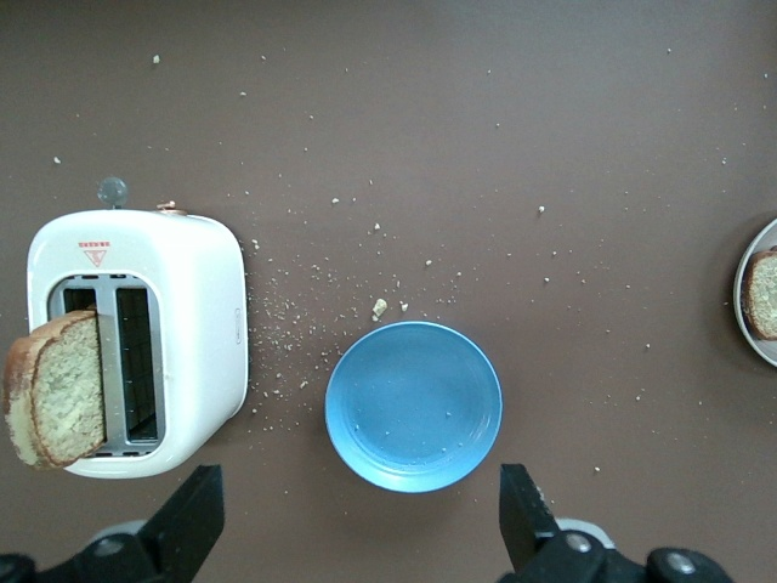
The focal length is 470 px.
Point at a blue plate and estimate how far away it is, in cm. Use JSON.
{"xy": [414, 395], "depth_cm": 54.1}
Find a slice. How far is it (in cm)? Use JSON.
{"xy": [52, 379], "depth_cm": 32.7}
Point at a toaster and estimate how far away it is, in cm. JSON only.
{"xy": [160, 272], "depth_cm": 36.6}
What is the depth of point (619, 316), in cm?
54.2
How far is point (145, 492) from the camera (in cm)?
55.2
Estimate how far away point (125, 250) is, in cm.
36.2
